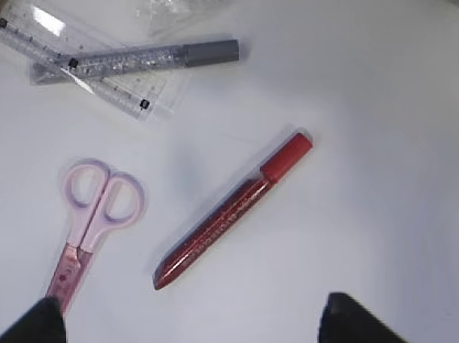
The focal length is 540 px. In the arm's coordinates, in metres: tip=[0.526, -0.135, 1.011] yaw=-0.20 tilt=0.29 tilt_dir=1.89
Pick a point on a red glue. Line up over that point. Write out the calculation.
Red glue: at (229, 211)
Going straight down, the gripper lands at: (233, 177)
Offset right in the picture ≈ -0.002 m
Offset up in the picture ≈ -0.019 m
Picture right, in the arm's axes = (cos(yaw), sin(yaw)) = (cos(-0.20), sin(-0.20)) = (0.980, -0.199)
Picture up, in the arm's axes = (-sin(yaw), cos(yaw)) = (0.199, 0.980)
Move = offset right × picture right + offset up × picture up = -0.002 × (0.980, -0.199) + (-0.019) × (0.199, 0.980) = (-0.006, -0.018) m
Target = tip + move = (0.526, -0.135) + (-0.006, -0.018) = (0.520, -0.153) m
Length of the move = √((-0.006)² + (-0.018)²) = 0.019 m
Already lined up (within 0.02 m)? 0.019 < 0.02, so yes
